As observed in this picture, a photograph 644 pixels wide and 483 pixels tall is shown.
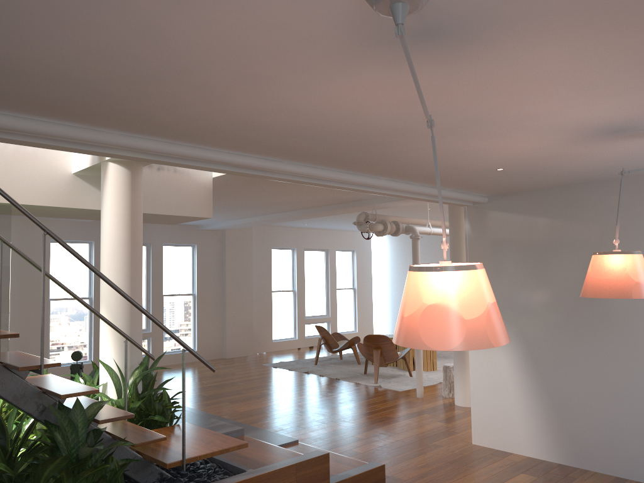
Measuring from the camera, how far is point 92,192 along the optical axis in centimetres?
512

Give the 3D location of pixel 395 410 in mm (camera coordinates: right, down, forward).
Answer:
(888, 2030, 6705)

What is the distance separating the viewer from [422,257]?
46.8ft

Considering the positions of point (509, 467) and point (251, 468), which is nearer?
point (251, 468)

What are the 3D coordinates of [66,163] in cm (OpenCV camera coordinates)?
(-228, -70, 498)

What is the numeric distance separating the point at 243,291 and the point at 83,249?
3361mm

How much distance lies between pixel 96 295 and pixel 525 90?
906 cm

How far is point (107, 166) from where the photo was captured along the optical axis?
450 centimetres

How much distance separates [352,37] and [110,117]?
133 cm

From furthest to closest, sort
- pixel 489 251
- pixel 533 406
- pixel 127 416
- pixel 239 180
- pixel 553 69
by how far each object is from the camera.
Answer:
pixel 239 180 → pixel 489 251 → pixel 533 406 → pixel 127 416 → pixel 553 69

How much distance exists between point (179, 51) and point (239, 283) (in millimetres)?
10132

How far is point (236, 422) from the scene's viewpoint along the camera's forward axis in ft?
18.6

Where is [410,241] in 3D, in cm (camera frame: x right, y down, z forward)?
(231, 1, 1457)

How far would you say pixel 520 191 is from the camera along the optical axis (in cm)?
503

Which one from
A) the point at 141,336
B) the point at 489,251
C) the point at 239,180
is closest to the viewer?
the point at 141,336

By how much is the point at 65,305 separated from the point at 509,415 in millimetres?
7554

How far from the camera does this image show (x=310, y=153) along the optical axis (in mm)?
3353

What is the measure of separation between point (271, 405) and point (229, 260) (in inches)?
199

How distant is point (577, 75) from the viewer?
212cm

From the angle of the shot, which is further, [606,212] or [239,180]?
[239,180]

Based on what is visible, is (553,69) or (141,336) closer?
(553,69)

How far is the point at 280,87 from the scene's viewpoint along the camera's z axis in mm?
2201

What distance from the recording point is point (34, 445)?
329cm
